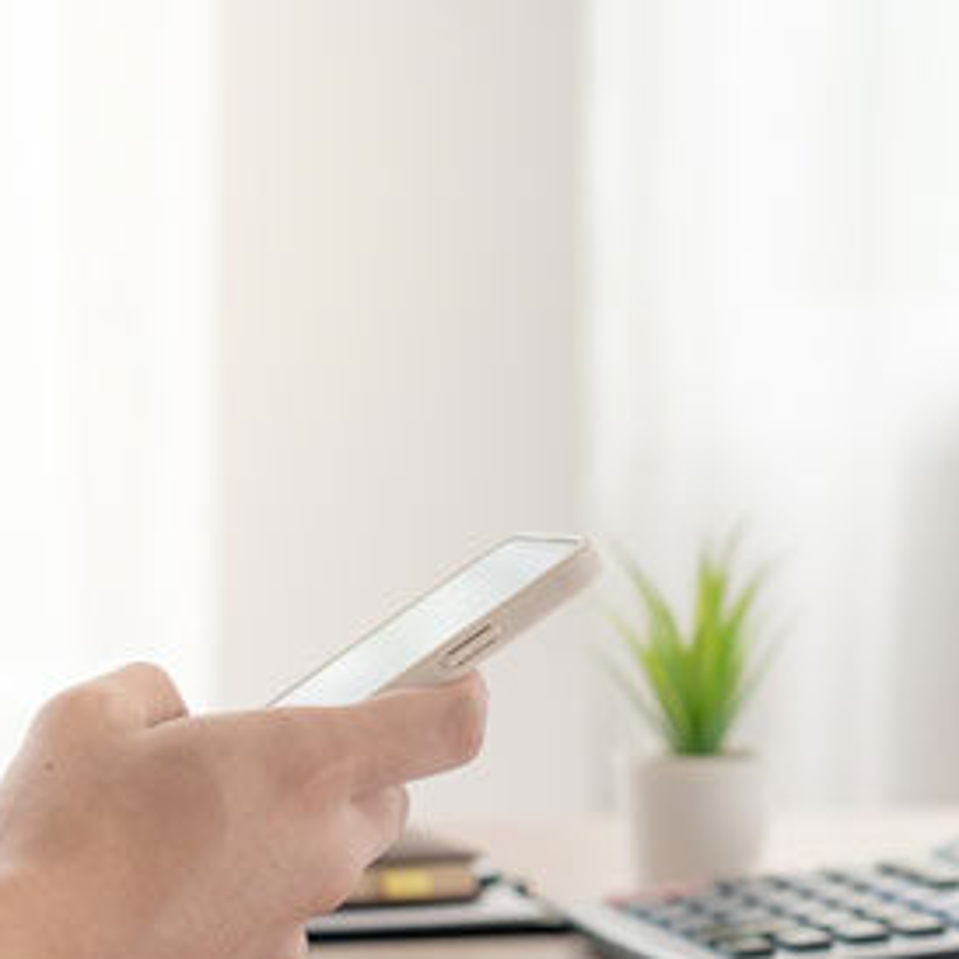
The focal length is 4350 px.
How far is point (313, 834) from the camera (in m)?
0.93
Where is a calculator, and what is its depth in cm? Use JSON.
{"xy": [946, 904], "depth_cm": 117.5}
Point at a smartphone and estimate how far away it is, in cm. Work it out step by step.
Pixel: (453, 621)
Edges: (271, 705), (589, 547)
Size in the image = √((589 − 271)² + (705 − 547)²) = 355 px
Actual size ≈ 8.2 cm
Distance from the camera = focal length × actual size / size in the image = 4350 × 8.2 / 355 = 100.5 cm
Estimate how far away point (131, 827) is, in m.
0.91
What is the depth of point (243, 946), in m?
0.91
